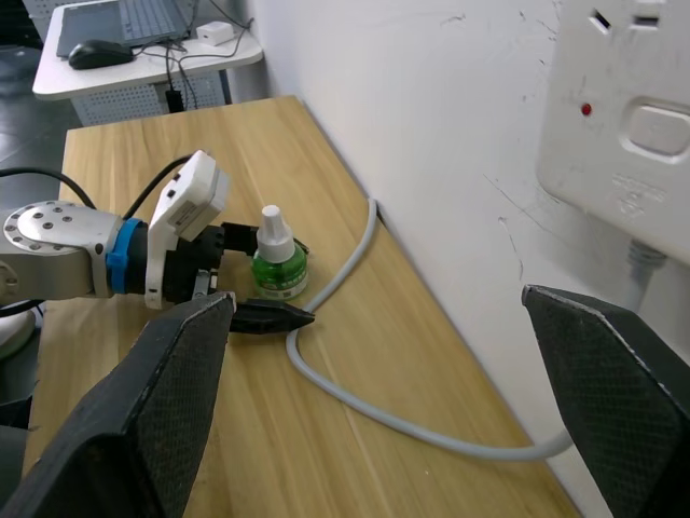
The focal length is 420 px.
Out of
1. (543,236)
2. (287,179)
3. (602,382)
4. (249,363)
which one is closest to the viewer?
(602,382)

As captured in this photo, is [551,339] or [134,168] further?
[134,168]

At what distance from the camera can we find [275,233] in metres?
0.326

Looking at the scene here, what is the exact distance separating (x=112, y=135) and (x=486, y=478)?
0.553 meters

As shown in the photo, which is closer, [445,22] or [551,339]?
[551,339]

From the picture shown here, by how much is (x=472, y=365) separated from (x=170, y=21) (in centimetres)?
97.9

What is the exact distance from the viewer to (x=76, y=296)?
29.3cm

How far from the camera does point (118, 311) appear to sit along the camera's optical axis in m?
0.331

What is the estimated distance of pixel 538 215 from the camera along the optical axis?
219 mm

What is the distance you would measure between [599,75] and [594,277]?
9.5cm

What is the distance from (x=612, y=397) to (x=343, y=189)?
0.387 m

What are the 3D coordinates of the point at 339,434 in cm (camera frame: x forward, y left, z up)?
(26.6, 0.4, -11.2)

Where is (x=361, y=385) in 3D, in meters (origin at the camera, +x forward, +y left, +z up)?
(0.289, -0.011, -0.087)

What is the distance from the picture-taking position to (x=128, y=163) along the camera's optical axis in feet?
1.584

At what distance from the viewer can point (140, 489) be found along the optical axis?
6.0 centimetres

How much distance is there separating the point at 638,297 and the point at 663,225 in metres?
0.044

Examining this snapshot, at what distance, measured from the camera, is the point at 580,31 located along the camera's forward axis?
0.135 m

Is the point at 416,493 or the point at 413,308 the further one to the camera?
the point at 413,308

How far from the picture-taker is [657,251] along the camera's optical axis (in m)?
0.149

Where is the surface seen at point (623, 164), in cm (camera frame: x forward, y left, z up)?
(13.8, -9.2, 3.1)

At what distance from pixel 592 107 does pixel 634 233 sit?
0.148ft

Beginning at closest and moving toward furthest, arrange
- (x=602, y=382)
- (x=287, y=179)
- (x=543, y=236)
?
(x=602, y=382), (x=543, y=236), (x=287, y=179)

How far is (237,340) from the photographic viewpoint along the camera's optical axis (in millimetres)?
313
